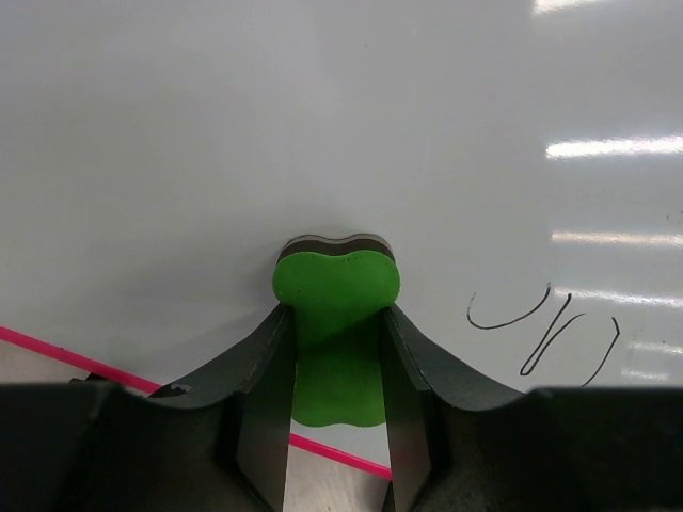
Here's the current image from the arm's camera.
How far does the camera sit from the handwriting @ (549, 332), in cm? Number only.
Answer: 15.1
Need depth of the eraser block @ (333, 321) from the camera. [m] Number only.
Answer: 0.135
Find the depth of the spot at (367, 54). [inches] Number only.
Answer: 4.8
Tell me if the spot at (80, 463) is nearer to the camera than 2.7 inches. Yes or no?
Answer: Yes
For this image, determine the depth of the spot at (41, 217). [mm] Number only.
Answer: 147
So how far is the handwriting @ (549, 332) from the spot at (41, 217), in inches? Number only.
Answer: 7.4
